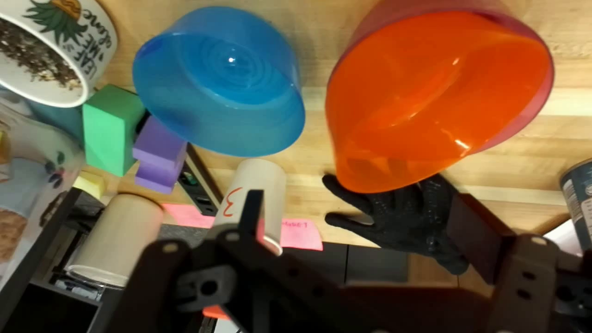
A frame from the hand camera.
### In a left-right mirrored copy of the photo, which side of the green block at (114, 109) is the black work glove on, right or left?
Left.

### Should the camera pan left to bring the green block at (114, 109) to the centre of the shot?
Yes.

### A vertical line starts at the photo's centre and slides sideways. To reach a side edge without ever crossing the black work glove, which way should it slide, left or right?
Left.

